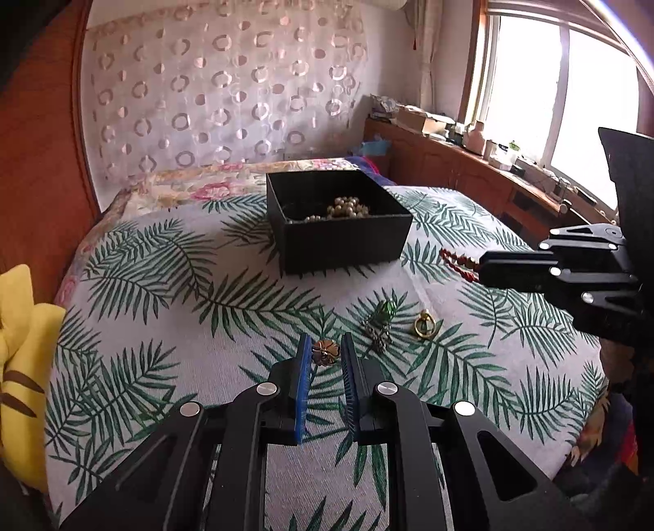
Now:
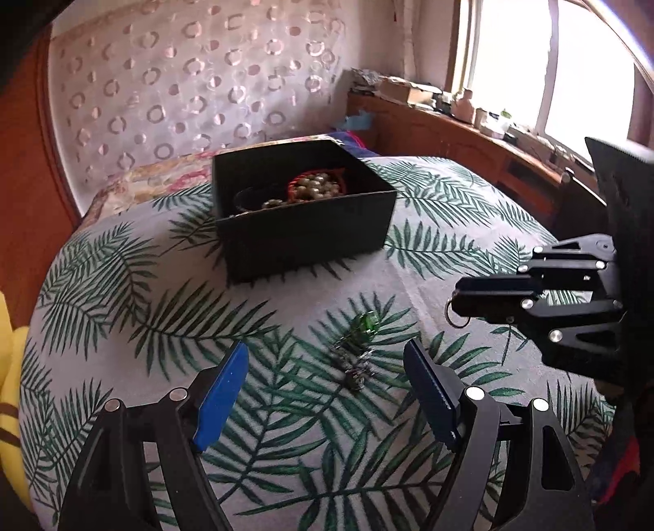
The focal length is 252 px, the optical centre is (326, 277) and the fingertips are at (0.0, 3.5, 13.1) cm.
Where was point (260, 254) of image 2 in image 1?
[311, 253]
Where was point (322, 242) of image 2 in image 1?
[355, 249]
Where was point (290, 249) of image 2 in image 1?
[333, 252]
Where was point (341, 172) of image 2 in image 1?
[369, 197]
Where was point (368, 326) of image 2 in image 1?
[389, 309]
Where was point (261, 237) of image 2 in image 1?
[314, 240]
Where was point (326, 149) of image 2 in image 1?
[358, 178]
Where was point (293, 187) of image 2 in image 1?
[331, 206]
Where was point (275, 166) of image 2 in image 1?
[316, 188]
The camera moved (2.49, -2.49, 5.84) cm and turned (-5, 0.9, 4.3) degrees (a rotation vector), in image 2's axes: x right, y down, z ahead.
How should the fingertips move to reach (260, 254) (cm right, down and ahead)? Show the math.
Same point in image 1: (311, 253)
Lens distortion: small
With the camera's turn undone = (311, 253) rotated by (5, -0.9, -4.3) degrees = (304, 232)
Parallax in x = 304 − 260 = 44 px
Pixels from centre = 304 − 326 = -22 px
Depth = (focal length × move right − pixels from centre × move ahead) / parallax = (252 × 2.49 − (-22) × 5.84) / 44 = (627.48 − (-128.48)) / 44 = 755.96 / 44 = 17.2 cm
Right of the camera ≈ -4.6 cm
Down from the camera ≈ -1.7 cm
From the fingertips = (right, down, depth) − fingertips = (-4.6, -1.7, 17.2) − (0.0, 3.5, 13.1) = (-4.6, -5.2, 4.1) cm
Would closing now pinch that exact spot? no
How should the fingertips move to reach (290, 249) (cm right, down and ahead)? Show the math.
Same point in image 1: (333, 252)
Lens distortion: small
With the camera's turn undone = (333, 252) rotated by (5, -0.9, -4.3) degrees = (326, 229)
Parallax in x = 326 − 290 = 36 px
Pixels from centre = 326 − 326 = 0 px
Depth = (focal length × move right − pixels from centre × move ahead) / parallax = (252 × 2.49 − 0 × 5.84) / 36 = (627.48 − 0) / 36 = 627.48 / 36 = 17.4 cm
Right of the camera = (x − centre x) × depth / focal length = (290 − 326) × 17.4 / 252 = -2.5 cm
Down from the camera = (y − centre y) × depth / focal length = (249 − 277) × 17.4 / 252 = -1.9 cm
From the fingertips = (right, down, depth) − fingertips = (-2.5, -1.9, 17.4) − (0.0, 3.5, 13.1) = (-2.5, -5.4, 4.3) cm
Would closing now pinch that exact spot? no
